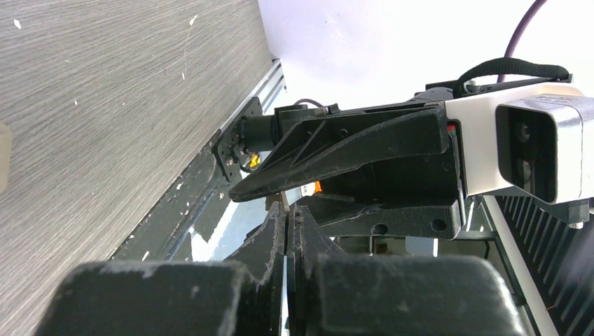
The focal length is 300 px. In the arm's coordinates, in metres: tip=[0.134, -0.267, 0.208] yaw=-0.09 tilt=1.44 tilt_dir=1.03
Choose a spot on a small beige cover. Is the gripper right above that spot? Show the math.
Small beige cover: at (5, 132)
Spot straight below the gripper: (11, 215)
Offset right in the image ≈ -0.025 m
Offset up in the image ≈ 0.049 m
Image right, in the arm's axes = (cos(yaw), sin(yaw)) = (cos(-0.09), sin(-0.09)) = (0.996, -0.090)
Image up, in the arm's axes = (-sin(yaw), cos(yaw)) = (0.090, 0.996)
Move = offset right × image right + offset up × image up = -0.025 × (0.996, -0.090) + 0.049 × (0.090, 0.996) = (-0.020, 0.051) m
New position = tip + move = (0.134, -0.267) + (-0.020, 0.051) = (0.114, -0.216) m
Distance to move = √((-0.020)² + 0.051²) = 0.055 m
Lined up (within 0.02 m)? 0.055 ≥ 0.02, so no
